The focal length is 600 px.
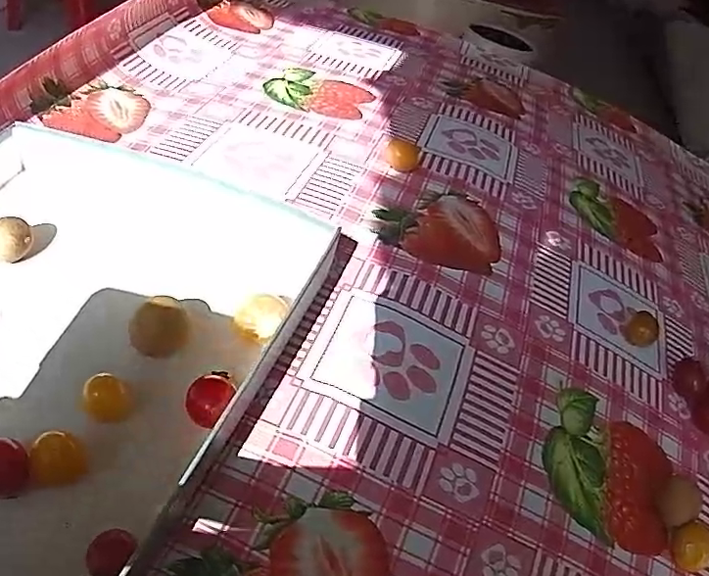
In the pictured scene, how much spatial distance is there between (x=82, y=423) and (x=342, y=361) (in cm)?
12.1

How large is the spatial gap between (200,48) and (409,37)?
0.234 meters

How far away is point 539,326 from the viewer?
0.335 m

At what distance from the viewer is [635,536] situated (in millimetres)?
256

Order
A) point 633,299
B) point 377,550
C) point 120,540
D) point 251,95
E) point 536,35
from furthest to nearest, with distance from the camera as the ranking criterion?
point 536,35 > point 251,95 > point 633,299 > point 377,550 > point 120,540

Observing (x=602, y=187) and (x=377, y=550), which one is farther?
(x=602, y=187)

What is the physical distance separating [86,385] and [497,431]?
0.187 metres

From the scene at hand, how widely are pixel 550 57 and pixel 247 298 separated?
190.9 centimetres

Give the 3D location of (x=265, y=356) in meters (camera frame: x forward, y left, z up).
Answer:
(0.235, 0.035, -0.027)

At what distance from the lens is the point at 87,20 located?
1.800 m

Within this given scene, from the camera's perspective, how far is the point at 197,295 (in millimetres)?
287

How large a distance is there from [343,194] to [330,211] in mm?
22

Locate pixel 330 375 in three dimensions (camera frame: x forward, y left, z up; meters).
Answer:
(0.274, 0.011, -0.040)

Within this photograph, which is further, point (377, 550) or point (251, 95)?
point (251, 95)

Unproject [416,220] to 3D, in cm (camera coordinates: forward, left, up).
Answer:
(37.6, -4.0, 4.2)

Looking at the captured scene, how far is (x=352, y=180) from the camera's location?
392 millimetres

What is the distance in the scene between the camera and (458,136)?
470 mm

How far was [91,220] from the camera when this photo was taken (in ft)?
1.020

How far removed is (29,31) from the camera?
181.1 centimetres

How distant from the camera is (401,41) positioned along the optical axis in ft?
1.992

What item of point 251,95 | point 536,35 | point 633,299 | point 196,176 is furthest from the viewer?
point 536,35

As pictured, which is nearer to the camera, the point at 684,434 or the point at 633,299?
the point at 684,434

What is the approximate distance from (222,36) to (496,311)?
368 mm
